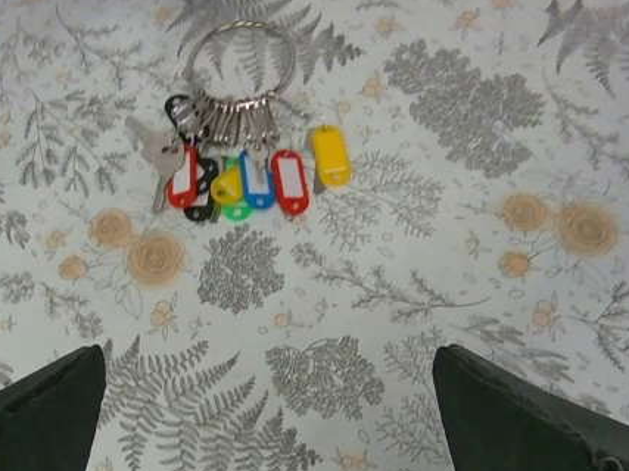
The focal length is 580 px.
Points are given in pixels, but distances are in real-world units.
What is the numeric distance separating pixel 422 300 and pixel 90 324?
0.217 m

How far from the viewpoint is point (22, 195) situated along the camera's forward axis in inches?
16.05

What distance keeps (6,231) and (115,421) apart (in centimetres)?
16.1

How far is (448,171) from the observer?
41.3 cm

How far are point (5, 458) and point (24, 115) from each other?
1.342 feet

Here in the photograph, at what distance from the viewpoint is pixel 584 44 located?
45.7 cm

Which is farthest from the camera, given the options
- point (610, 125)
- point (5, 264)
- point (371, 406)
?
point (610, 125)

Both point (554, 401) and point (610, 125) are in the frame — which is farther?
point (610, 125)

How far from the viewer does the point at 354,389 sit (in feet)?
1.153

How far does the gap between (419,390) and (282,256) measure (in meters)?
0.123

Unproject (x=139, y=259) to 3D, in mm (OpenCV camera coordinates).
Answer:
(-120, 17, 387)

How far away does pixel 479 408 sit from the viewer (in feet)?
0.388

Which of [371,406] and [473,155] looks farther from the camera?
[473,155]

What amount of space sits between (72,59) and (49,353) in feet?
0.781

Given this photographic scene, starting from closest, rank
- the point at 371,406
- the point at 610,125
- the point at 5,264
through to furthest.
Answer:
the point at 371,406, the point at 5,264, the point at 610,125

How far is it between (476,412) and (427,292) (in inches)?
10.22

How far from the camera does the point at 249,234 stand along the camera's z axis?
1.293ft

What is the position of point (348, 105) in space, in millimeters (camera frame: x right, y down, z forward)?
(24, -95, 436)

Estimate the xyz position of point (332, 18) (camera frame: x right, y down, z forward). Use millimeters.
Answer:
(13, -170, 469)

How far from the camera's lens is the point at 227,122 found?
429mm

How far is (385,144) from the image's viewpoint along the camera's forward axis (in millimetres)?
422

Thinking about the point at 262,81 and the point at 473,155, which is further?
the point at 262,81

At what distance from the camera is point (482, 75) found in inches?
17.55
